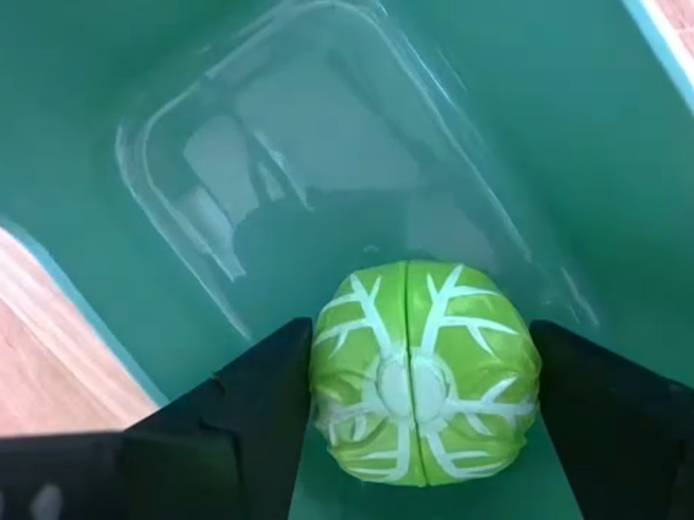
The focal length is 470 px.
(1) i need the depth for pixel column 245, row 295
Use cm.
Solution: 12.3
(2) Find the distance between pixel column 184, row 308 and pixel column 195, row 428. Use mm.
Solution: 67
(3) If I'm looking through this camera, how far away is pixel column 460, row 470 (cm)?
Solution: 8.8
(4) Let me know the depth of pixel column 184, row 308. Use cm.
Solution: 12.4
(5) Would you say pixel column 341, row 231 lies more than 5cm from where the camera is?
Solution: Yes.
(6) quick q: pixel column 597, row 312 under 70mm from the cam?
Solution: No.
